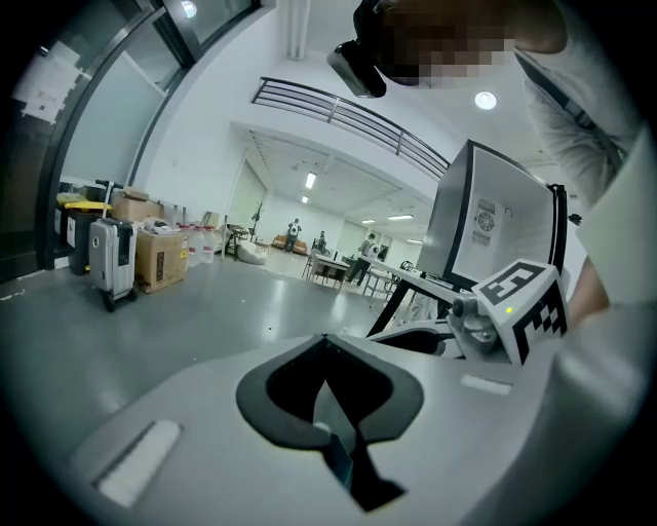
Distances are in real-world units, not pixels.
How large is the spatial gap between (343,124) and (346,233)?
13.643 ft

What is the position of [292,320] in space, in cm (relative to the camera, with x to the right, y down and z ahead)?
(-29.7, 58.4, 137.7)

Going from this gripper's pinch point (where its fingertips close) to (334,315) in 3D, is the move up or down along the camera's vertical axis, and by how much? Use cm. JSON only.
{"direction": "down", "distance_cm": 62.3}

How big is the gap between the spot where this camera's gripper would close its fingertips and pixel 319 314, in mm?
1637

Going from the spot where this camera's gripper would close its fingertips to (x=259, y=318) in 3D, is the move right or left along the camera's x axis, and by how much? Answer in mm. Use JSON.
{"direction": "left", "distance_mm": 558}

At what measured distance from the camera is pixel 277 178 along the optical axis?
209.56 inches

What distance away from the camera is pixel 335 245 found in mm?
6136

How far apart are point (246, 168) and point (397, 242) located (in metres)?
6.352

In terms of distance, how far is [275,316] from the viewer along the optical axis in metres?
1.338

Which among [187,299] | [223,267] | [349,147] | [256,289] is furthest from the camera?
[349,147]

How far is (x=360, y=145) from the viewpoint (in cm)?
245.2

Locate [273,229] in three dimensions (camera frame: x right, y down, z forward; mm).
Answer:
(-1900, -1079, 5658)

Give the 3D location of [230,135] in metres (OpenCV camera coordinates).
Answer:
(-1.759, -2.326, 2.188)

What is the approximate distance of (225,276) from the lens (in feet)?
5.866

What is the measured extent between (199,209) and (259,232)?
132.13 inches

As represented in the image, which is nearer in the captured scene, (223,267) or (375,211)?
(223,267)

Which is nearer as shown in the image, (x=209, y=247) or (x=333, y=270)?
(x=209, y=247)

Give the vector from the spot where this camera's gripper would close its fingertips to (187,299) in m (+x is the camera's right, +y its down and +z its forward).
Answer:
(-1.162, 0.299, 0.924)

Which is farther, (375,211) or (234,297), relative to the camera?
(375,211)

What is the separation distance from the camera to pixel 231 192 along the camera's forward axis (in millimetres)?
3227

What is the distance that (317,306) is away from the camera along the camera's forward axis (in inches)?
72.88

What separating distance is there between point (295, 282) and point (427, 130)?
15.954 ft

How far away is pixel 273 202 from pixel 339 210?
2493mm

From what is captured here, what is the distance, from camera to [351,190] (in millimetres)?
4589

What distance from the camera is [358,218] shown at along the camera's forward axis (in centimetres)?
580.8

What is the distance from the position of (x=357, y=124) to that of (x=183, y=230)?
3529 mm

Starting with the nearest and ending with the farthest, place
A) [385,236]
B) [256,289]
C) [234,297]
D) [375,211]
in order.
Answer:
[234,297] < [256,289] < [375,211] < [385,236]
